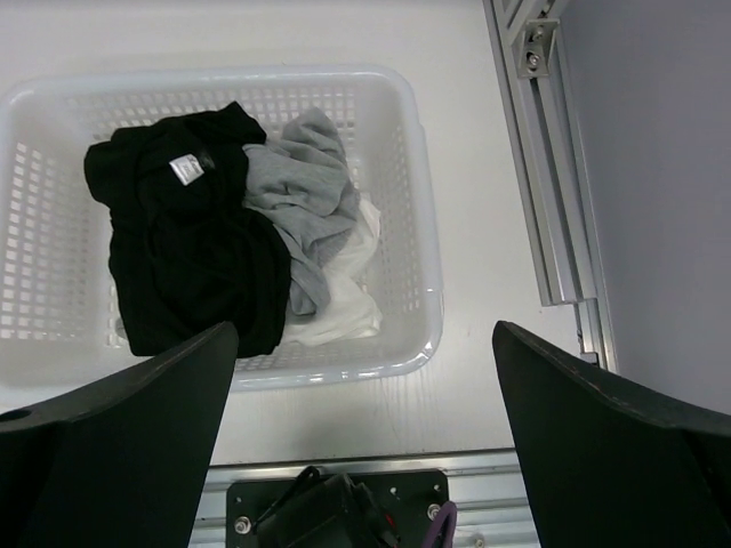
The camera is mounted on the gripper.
- How far to the left or right of where the gripper is pointing is the aluminium rail seen at (548,171)? Give it in inches. Positive means right.
= +7.6
- How deep is the basket seen at (366,337) relative to the fingertips, in the gripper's pointing direction? Give it in inches.
= 5.9
- How far must the end effector move forward until its tips are level with the aluminium rail seen at (548,171)? Give it in inches.
= 11.9
